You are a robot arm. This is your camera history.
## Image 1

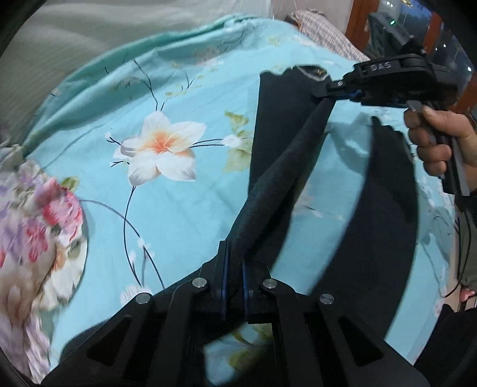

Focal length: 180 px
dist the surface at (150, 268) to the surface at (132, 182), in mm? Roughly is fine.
93

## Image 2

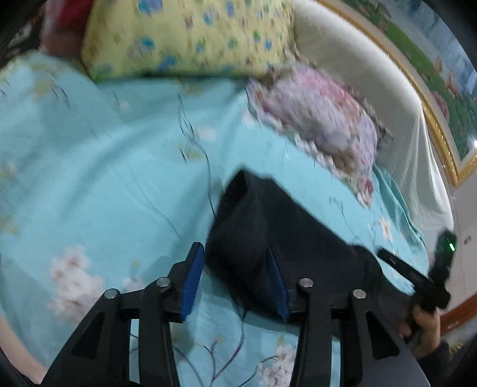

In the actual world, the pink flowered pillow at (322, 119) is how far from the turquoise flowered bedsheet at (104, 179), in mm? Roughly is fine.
425

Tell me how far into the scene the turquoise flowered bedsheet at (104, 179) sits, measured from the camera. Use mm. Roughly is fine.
123

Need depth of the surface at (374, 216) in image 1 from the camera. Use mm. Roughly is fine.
159

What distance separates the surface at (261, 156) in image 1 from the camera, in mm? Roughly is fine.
172

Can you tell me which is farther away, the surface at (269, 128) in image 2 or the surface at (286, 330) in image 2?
surface at (269, 128) in image 2

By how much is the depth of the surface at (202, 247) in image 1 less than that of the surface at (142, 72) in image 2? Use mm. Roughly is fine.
24

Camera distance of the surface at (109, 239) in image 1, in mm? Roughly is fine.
148

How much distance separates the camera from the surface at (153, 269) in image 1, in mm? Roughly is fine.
141

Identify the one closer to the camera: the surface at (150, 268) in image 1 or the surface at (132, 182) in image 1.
surface at (150, 268) in image 1

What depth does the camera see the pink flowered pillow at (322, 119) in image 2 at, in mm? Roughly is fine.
360

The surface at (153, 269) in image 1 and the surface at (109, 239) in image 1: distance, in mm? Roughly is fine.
57

